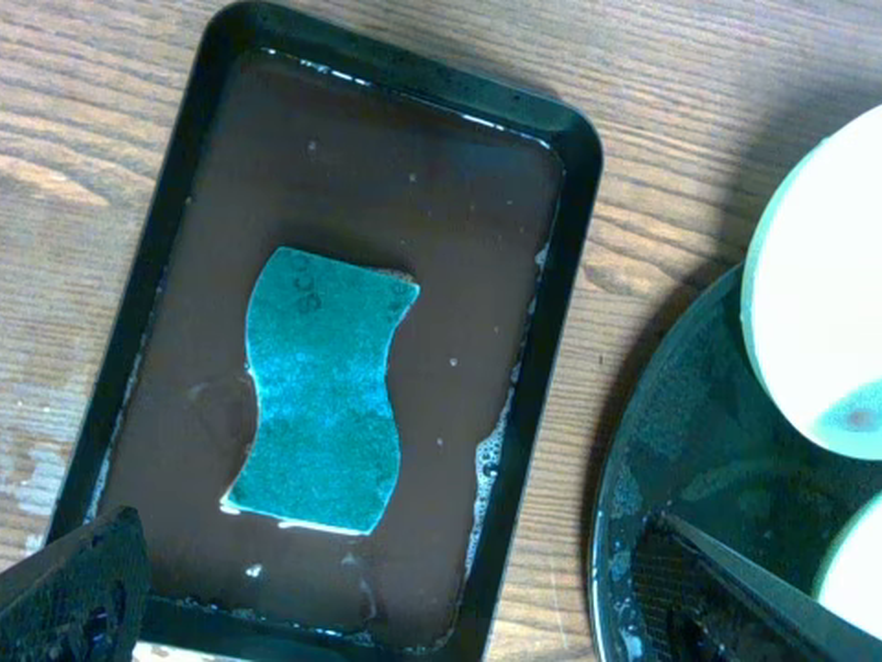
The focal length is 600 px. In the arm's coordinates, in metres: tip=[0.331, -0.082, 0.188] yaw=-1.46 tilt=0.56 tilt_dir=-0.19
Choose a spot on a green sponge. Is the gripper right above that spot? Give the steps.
Green sponge: at (324, 398)
Spot straight below the gripper: (315, 434)
Gap right in the image ≈ 0.004 m
Gap up in the image ≈ 0.018 m
Image right, in the arm's axes = (cos(yaw), sin(yaw)) = (cos(-1.46), sin(-1.46)) = (0.111, -0.994)
Image up, in the arm's axes = (-sin(yaw), cos(yaw)) = (0.994, 0.111)
Move = gap right · image right + gap up · image up = 0.004 · (0.111, -0.994) + 0.018 · (0.994, 0.111) = (0.018, -0.002) m
New position = tip + move = (0.331, -0.082) + (0.018, -0.002) = (0.349, -0.084) m
Distance to move = √(0.018² + (-0.002)²) = 0.018 m
Lined up (within 0.02 m)? 0.018 < 0.02, so yes
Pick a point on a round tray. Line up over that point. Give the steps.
Round tray: at (682, 423)
Spot straight below the gripper: (315, 434)
Gap right in the image ≈ 0.190 m
Gap up in the image ≈ 0.004 m
Image right, in the arm's axes = (cos(yaw), sin(yaw)) = (cos(-1.46), sin(-1.46)) = (0.111, -0.994)
Image up, in the arm's axes = (-sin(yaw), cos(yaw)) = (0.994, 0.111)
Move = gap right · image right + gap up · image up = 0.190 · (0.111, -0.994) + 0.004 · (0.994, 0.111) = (0.025, -0.188) m
New position = tip + move = (0.331, -0.082) + (0.025, -0.188) = (0.356, -0.270) m
Distance to move = √(0.025² + (-0.188)²) = 0.190 m
Already lined up (within 0.02 m)? 0.190 ≥ 0.02, so no
